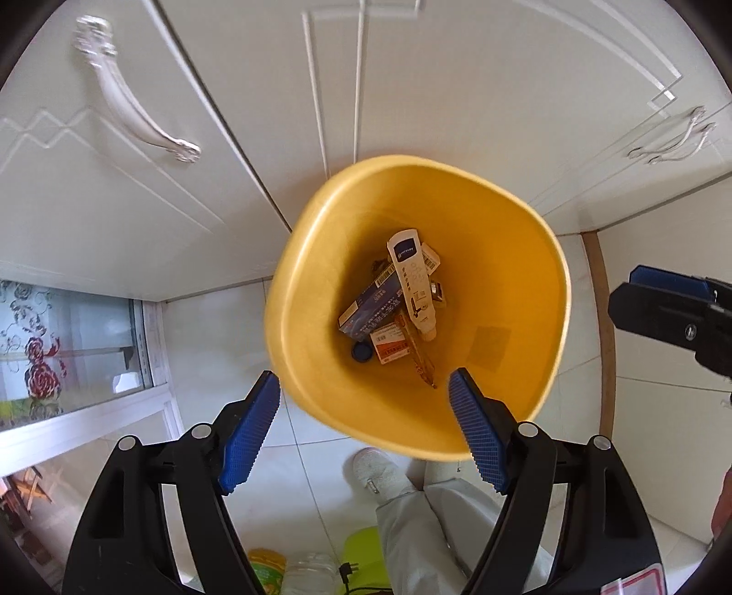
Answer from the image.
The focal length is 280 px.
The white tube at pixel [412, 284]: less than 830 millimeters from camera? Answer yes or no. -> Yes.
Please determine whether point [514, 337] is closer to the camera than the red-and-white packet at pixel [391, 346]. Answer yes or no. -> Yes.
Depth of the blue cap at pixel [362, 351] from the viewer? -> 385 millimeters.
